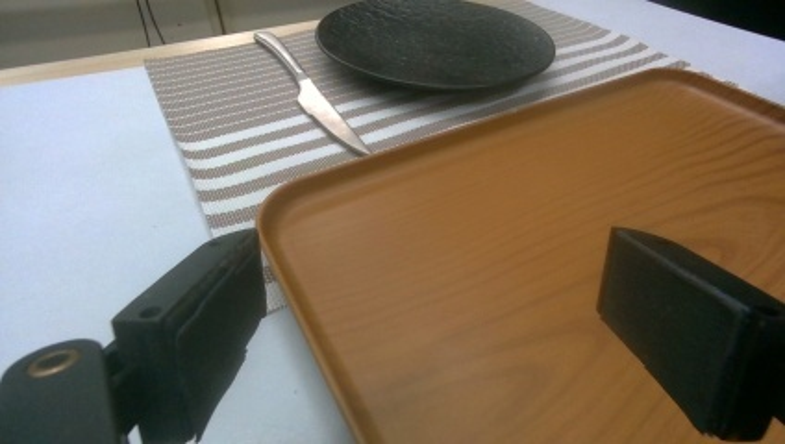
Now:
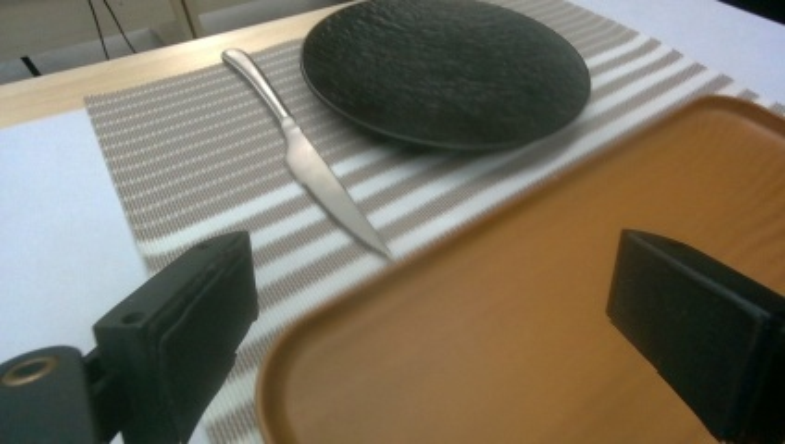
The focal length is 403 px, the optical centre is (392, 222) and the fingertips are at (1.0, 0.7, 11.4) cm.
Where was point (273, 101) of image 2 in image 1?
[291, 65]
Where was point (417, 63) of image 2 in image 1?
[413, 44]
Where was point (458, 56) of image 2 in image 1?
[448, 40]
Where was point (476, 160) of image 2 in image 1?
[457, 106]
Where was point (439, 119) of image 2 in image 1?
[426, 76]
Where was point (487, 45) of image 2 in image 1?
[474, 33]
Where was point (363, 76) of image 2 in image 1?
[367, 49]
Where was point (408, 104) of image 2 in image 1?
[401, 67]
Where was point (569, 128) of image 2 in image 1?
[539, 89]
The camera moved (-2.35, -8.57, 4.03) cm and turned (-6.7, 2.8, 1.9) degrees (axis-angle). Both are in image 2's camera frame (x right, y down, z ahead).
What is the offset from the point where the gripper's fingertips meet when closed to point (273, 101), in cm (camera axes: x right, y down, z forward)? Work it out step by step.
Same point in image 1: (291, 65)
Lens distortion: small
Without the rotation = (291, 65) rotated by (6.7, -2.8, -1.9) degrees = (257, 9)
Shift in y = 9 − 101 = -92 px
Pixels from centre = 9 − 222 = -213 px
Depth = (focal length × move down − pixels from centre × move ahead) ÷ shift = (403 × (-8.57) − (-213) × 4.03) ÷ (-92) = (-3453.71 − (-858.39)) ÷ (-92) = -2595.32 ÷ (-92) = 28.2 cm
Right of the camera = (x − centre x) × depth ÷ focal length = (273 − 392) × 28.2 ÷ 403 = -8.3 cm
Down from the camera = (y − centre y) × depth ÷ focal length = (101 − 222) × 28.2 ÷ 403 = -8.5 cm
From the fingertips = (right, down, depth) − fingertips = (-8.3, -8.5, 28.2) − (1.0, 0.7, 11.4) = (-9.3, -9.2, 16.8) cm
Between the fingers? no
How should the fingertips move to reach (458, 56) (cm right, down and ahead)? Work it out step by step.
Same point in image 1: (448, 40)
Lens distortion: small
Without the rotation = (448, 40) rotated by (6.7, -2.8, -1.9) degrees = (424, -21)
Shift in y = -21 − 56 = -77 px
Pixels from centre = -21 − 222 = -243 px
Depth = (focal length × move down − pixels from centre × move ahead) ÷ shift = (403 × (-8.57) − (-243) × 4.03) ÷ (-77) = (-3453.71 − (-979.29)) ÷ (-77) = -2474.42 ÷ (-77) = 32.1 cm
Right of the camera = (x − centre x) × depth ÷ focal length = (458 − 392) × 32.1 ÷ 403 = 5.3 cm
Down from the camera = (y − centre y) × depth ÷ focal length = (56 − 222) × 32.1 ÷ 403 = -13.2 cm
From the fingertips = (right, down, depth) − fingertips = (5.3, -13.2, 32.1) − (1.0, 0.7, 11.4) = (4.3, -13.9, 20.7) cm
Between the fingers? no
